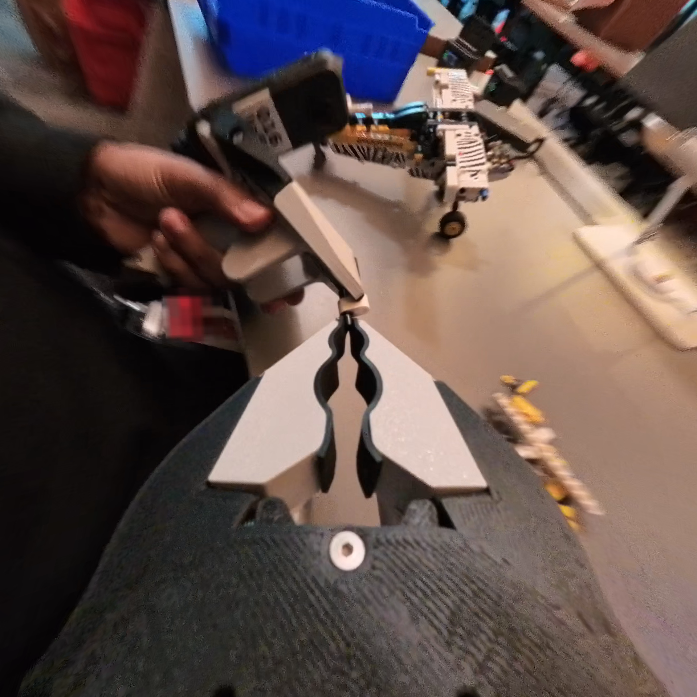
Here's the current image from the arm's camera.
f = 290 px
Between the point at column 137, row 200 and the point at column 406, row 109, what's the distance?
Options: 10.5 inches | 2.1 inches | 6.1 inches | 3.6 inches
10.5 inches
How far off is the point at column 538, row 374 from the point at column 199, row 187?
Options: 26.1 inches | 12.4 inches
12.4 inches
Which one is less deep in the scene, the point at column 137, row 200 or the point at column 483, row 394?
Options: the point at column 483, row 394 | the point at column 137, row 200
the point at column 137, row 200
Depth check: which is nearer the camera, the point at column 538, row 374 or the point at column 199, row 187?
Options: the point at column 199, row 187 | the point at column 538, row 374
the point at column 199, row 187
Which one is farther, camera-wise: the point at column 406, row 109 or the point at column 569, row 34?
Options: the point at column 406, row 109 | the point at column 569, row 34
the point at column 569, row 34
Between the point at column 605, row 94 and the point at column 483, row 394, what's the distance?
Options: 17.3 inches | 37.8 inches | 7.9 inches | 82.7 inches
82.7 inches
